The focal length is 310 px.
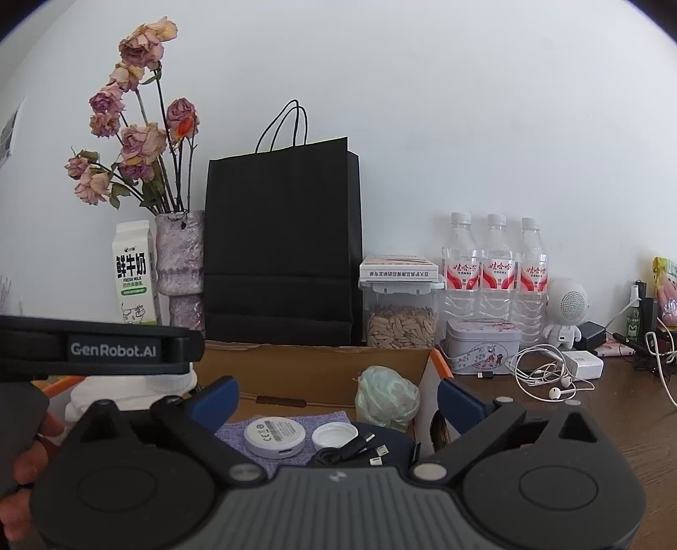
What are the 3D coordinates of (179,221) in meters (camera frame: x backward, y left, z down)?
(-0.479, 0.274, -0.144)

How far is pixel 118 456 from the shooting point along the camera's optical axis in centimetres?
5.1

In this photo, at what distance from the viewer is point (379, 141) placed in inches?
19.65

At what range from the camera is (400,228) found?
52.1 cm

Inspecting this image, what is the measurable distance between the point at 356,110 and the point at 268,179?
219mm

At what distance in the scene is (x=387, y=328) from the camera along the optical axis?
1.424 ft

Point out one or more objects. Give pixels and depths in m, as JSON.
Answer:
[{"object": "small cap", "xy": [334, 435], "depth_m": 0.191}]

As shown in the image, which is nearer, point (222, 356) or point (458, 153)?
point (222, 356)

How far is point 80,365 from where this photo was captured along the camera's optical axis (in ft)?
0.288

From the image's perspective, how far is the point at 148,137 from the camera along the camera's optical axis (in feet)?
1.244

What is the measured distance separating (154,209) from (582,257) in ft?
2.645

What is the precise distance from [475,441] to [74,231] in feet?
3.657

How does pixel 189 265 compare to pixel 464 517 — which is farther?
pixel 189 265

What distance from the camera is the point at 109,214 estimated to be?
662mm

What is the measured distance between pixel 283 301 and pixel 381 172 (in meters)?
0.277

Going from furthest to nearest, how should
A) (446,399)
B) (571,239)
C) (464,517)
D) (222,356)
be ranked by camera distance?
(571,239), (222,356), (446,399), (464,517)

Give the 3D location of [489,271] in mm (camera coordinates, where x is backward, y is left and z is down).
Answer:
(-454, -236, -54)

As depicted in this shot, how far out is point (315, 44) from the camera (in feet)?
1.568
